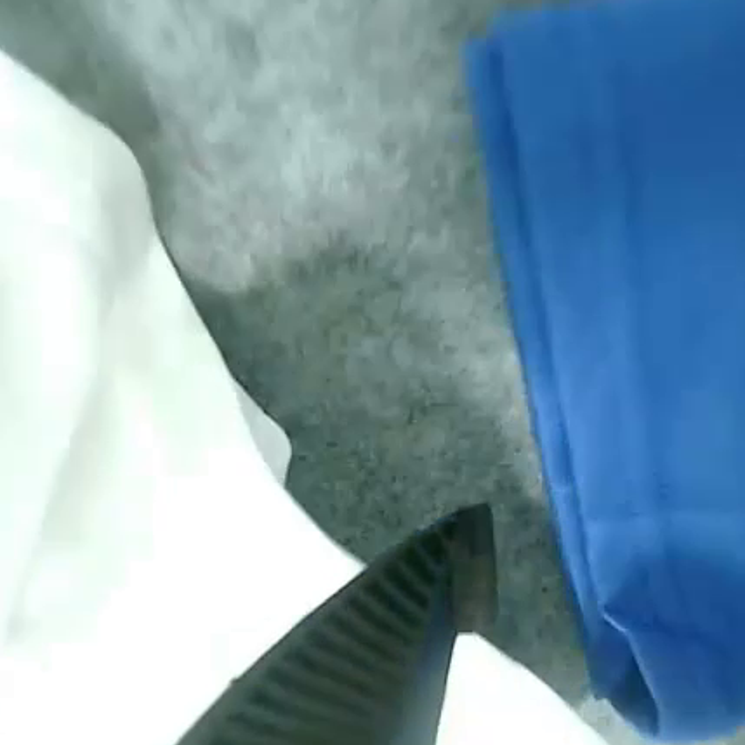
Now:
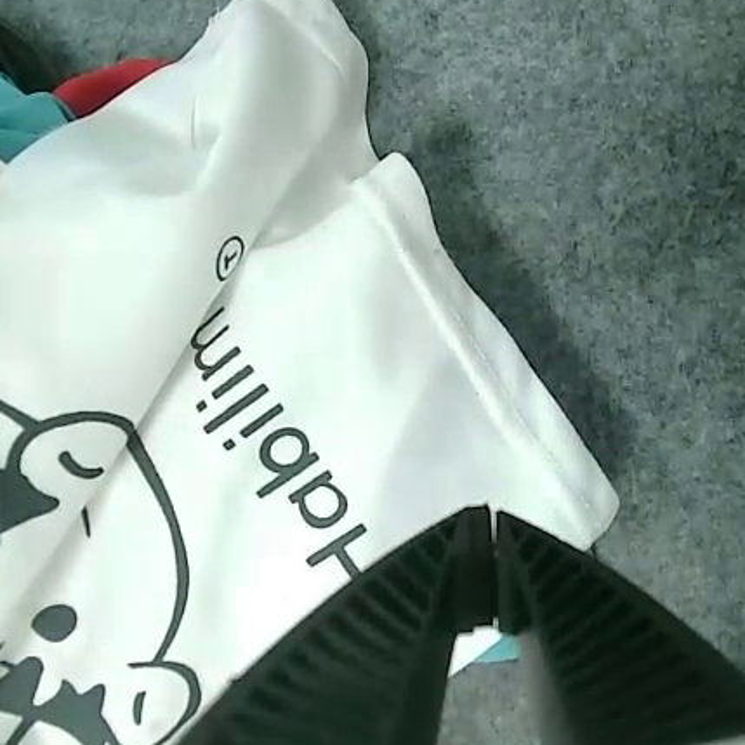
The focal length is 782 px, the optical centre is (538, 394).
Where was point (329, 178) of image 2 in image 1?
[114, 434]
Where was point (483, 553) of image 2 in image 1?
on the gripper
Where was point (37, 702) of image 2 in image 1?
out of view
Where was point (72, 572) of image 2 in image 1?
out of view
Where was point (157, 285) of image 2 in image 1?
out of view
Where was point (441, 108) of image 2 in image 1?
[295, 208]
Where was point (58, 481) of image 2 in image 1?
out of view
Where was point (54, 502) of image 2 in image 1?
out of view
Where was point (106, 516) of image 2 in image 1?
out of view
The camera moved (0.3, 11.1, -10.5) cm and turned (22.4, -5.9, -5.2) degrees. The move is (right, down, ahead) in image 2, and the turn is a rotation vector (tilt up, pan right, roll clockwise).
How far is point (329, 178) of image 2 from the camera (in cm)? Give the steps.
Same point in image 1: (114, 434)
Lens distortion: small
With the camera's turn undone = (114, 434) rotated by (-22.4, 5.9, 5.2) degrees = (165, 714)
Parallax in y = 714 - 178 = 536 px
Pixels from centre = 714 - 394 = 320 px
Depth = (focal length × move down - pixels from centre × move ahead) / parallax = (782 × 11.1 - 320 × (-10.5)) / 536 = (8680.2 - (-3360)) / 536 = 12040.2 / 536 = 22.5 cm
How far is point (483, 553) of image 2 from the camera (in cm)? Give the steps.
Same point in image 1: it moves with the camera, so can't triangulate
Depth by eye ≈ 12.2 cm
